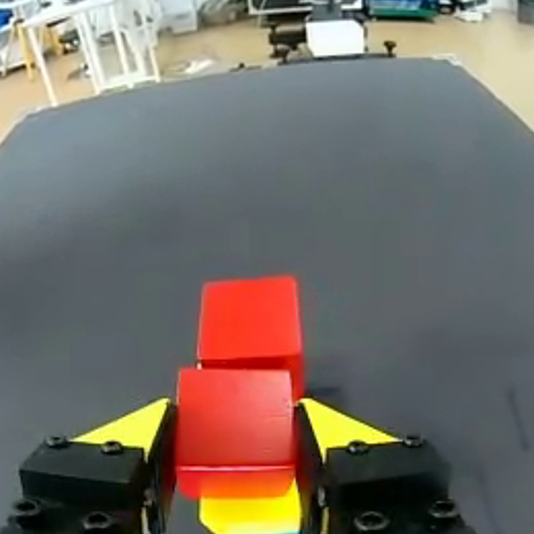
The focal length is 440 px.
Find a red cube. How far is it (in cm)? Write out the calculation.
Position in the image: (249, 329)
Opposite edges: (200, 337), (300, 337)
Span in pixels = 300 − 200 = 100 px
Actual span ≈ 3.0 cm
Distance = focal length × actual span / span in pixels = 440 × 3.0 / 100 = 13.2 cm
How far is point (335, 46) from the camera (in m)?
2.225
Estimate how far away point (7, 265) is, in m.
0.343
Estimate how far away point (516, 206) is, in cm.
32.2
